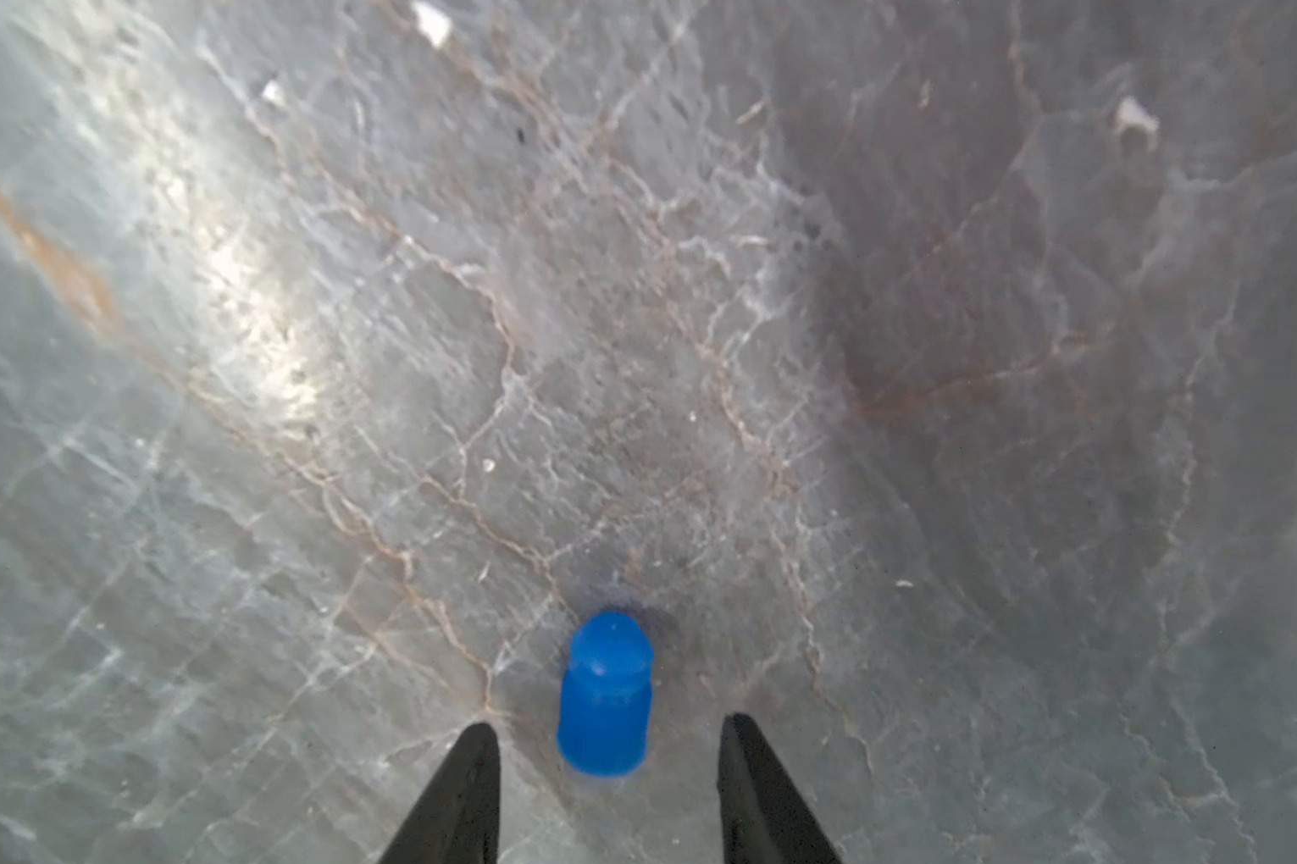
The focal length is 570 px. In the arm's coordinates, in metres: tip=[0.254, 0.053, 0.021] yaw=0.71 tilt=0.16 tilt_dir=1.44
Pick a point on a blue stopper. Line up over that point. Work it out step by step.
Blue stopper: pixel (599, 723)
Spot straight below the gripper: (604, 770)
Error right in the image ≈ -0.001 m
Error up in the image ≈ 0.008 m
Image right, in the arm's axes = (cos(yaw), sin(yaw)) = (cos(0.71), sin(0.71)) = (0.758, 0.652)
Image up, in the arm's axes = (-sin(yaw), cos(yaw)) = (-0.652, 0.758)
Move = error right × image right + error up × image up = -0.001 × (0.758, 0.652) + 0.008 × (-0.652, 0.758) = (-0.006, 0.005) m
Target = tip + move = (0.254, 0.053) + (-0.006, 0.005) = (0.248, 0.058) m
Distance to move = √((-0.006)² + 0.005²) = 0.008 m
Lined up before the move (within 0.02 m)? 0.008 < 0.02, so yes
